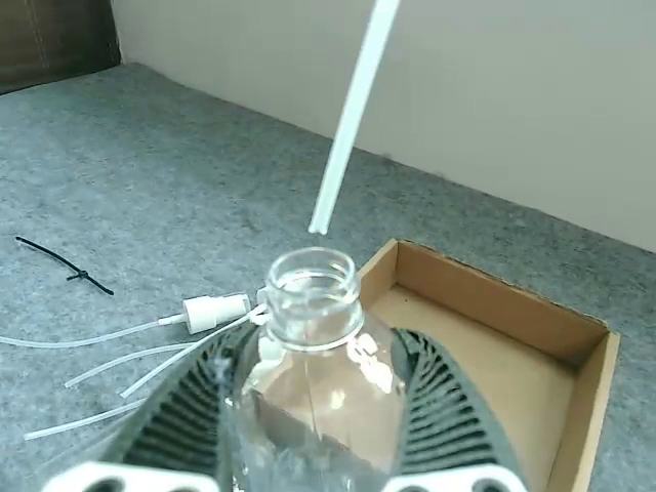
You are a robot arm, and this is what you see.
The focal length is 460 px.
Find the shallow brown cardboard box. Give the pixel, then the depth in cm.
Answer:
(493,347), 32 centimetres
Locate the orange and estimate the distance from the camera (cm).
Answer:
No orange in this image.
